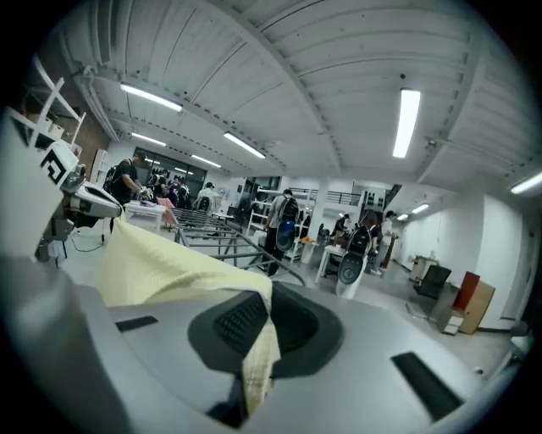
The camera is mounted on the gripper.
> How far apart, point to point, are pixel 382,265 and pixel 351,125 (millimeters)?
The distance is about 4549mm.
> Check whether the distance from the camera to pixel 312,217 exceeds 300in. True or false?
false
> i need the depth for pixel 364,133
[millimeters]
Looks like 1663mm.
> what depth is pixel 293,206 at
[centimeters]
It's about 219.7cm away.
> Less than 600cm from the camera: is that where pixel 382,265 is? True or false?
true
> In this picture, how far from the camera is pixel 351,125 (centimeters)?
That's 166.3cm.
